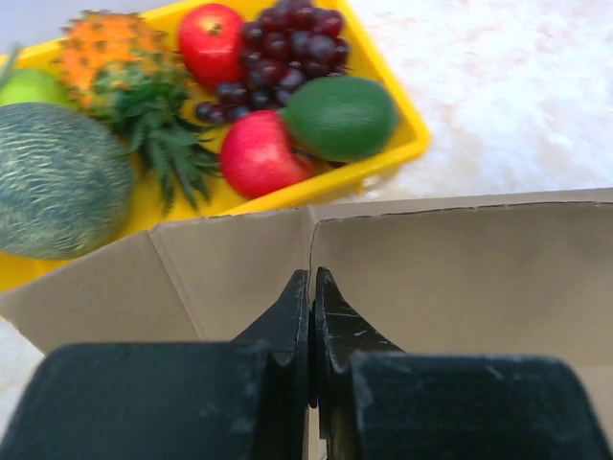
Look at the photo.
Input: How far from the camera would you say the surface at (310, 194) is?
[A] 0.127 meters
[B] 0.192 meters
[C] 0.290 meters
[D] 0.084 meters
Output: C
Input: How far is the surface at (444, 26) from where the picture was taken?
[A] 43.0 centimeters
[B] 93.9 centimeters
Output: A
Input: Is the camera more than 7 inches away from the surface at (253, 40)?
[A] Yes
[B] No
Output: A
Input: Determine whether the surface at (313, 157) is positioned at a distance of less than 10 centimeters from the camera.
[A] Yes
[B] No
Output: B
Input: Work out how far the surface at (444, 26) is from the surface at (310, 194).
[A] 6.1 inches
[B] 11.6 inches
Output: B
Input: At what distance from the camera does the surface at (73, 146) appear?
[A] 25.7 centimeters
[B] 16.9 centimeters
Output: A
